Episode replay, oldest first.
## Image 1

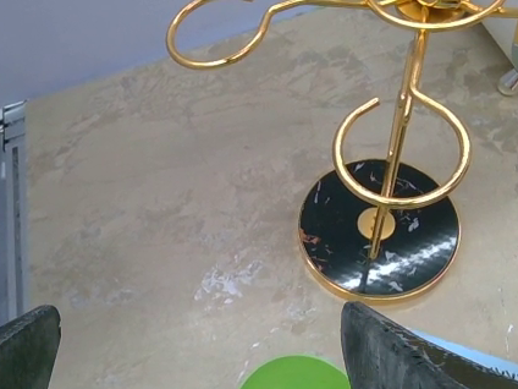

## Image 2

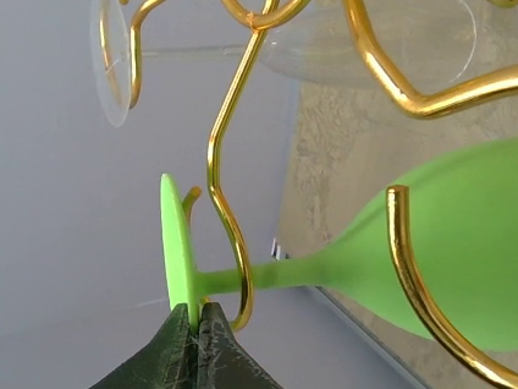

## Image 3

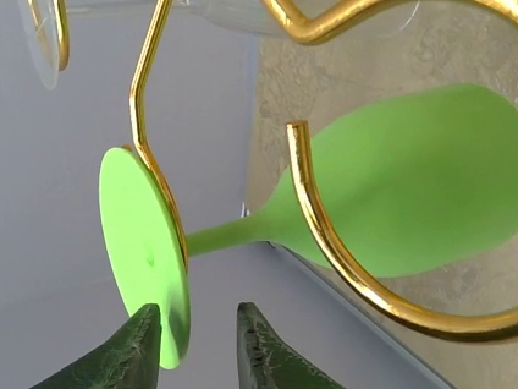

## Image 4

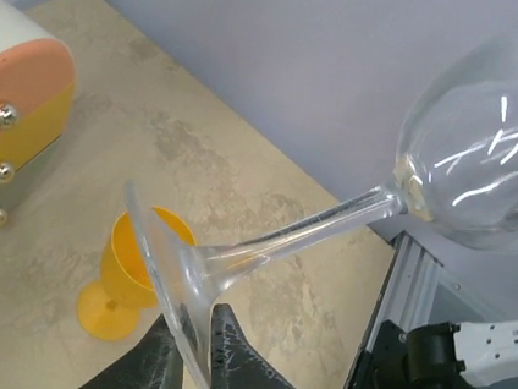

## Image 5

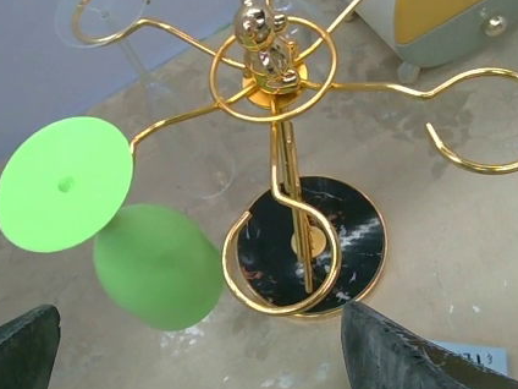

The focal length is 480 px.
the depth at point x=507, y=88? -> roughly 55.3 cm
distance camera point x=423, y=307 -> roughly 46.6 cm
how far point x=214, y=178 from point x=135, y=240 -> roughly 29.3 cm
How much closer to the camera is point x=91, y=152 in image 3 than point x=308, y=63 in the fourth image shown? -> 23.7 cm
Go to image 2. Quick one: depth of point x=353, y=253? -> roughly 14.9 cm
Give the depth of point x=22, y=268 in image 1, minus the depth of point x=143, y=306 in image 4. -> 9.4 cm
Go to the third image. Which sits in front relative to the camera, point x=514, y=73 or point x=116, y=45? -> point x=514, y=73
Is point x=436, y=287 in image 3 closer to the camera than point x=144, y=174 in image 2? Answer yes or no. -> yes
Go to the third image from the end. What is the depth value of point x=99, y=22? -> roughly 47.7 cm
